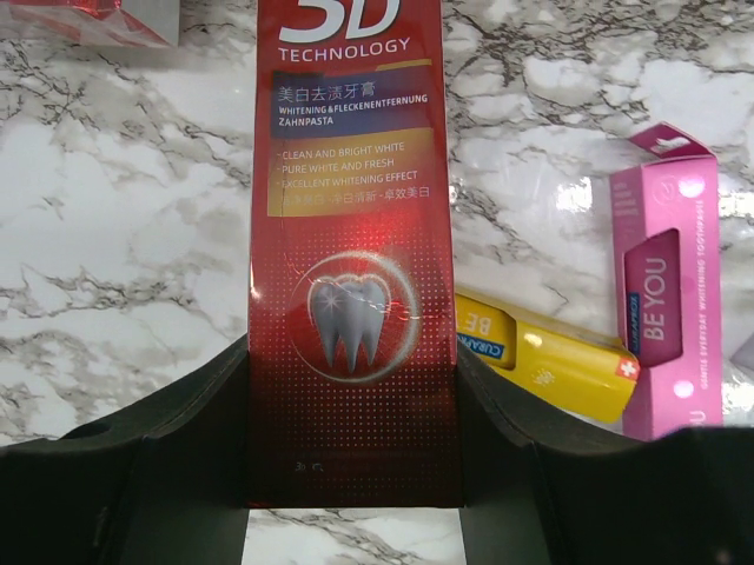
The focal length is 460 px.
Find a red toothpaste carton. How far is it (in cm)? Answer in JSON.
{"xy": [355, 423], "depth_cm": 11.6}
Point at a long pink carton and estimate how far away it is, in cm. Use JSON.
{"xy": [666, 228], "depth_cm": 20.8}
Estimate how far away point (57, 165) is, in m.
0.283
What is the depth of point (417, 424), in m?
0.115
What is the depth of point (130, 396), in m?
0.298
